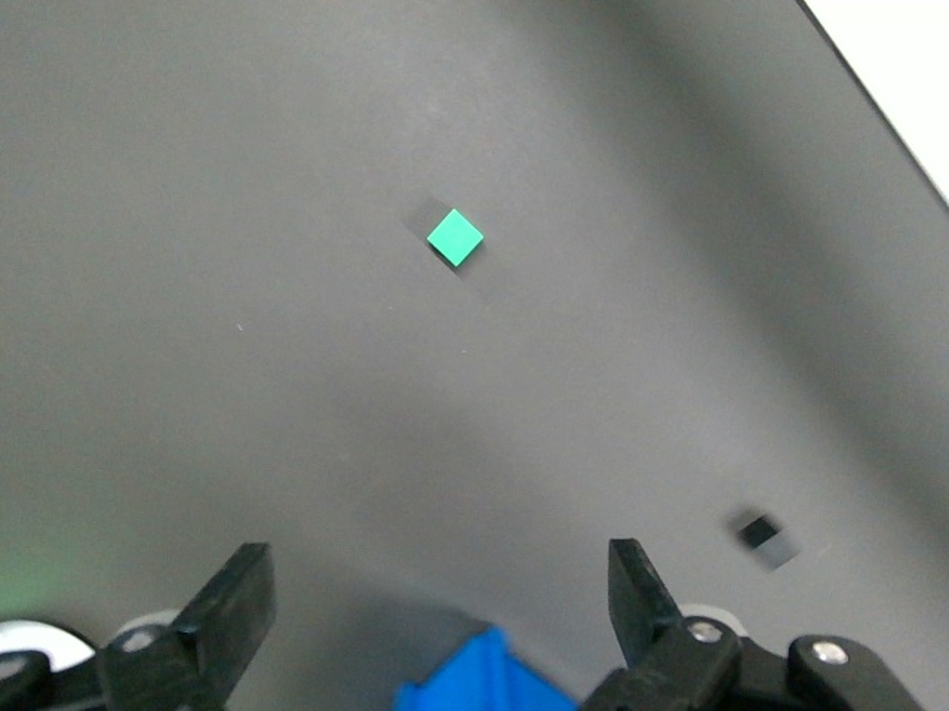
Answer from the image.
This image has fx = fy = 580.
- What is the separation between the fingertips and the green cube (centimeters)?
- ~39.6 cm
